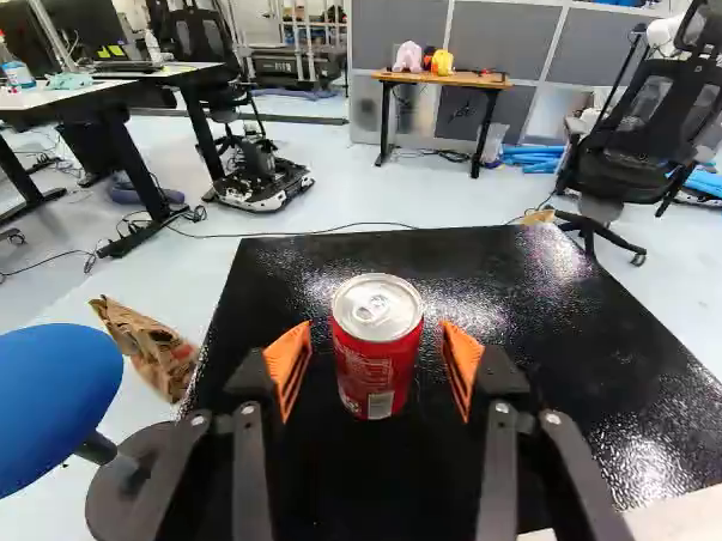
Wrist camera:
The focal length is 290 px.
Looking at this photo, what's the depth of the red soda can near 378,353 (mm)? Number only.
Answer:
156
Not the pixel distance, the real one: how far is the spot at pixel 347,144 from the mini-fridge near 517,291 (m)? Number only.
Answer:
3.124
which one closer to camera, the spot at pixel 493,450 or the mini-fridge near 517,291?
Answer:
spot at pixel 493,450
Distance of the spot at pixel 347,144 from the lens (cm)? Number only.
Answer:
311.1
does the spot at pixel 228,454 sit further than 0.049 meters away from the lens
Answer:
Yes.
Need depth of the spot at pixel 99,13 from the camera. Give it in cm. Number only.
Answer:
142.4
